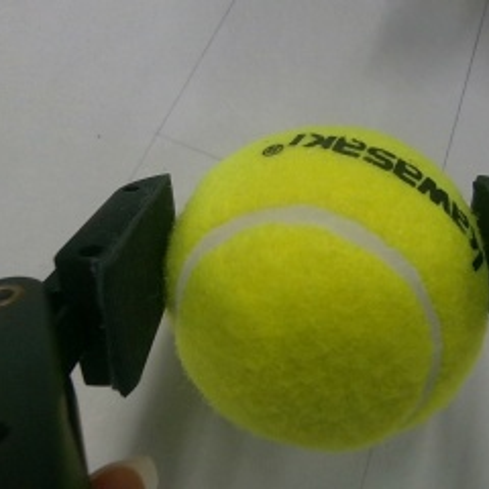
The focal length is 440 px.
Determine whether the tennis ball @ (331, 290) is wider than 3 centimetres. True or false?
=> True
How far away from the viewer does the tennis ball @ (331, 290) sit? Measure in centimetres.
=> 6.6
